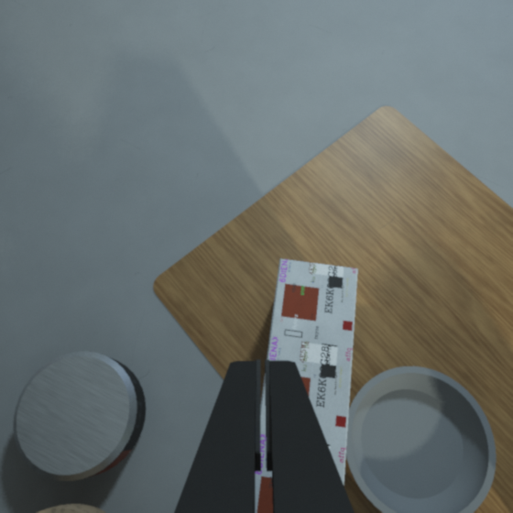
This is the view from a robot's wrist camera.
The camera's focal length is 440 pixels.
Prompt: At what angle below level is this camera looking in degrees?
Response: 69 degrees

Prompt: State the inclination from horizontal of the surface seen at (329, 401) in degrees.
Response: 0 degrees

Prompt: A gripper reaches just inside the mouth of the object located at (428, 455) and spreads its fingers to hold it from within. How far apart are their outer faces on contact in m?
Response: 0.09 m

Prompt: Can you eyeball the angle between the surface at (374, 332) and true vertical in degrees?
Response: 90 degrees

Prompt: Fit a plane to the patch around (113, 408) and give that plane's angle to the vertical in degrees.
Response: 90 degrees

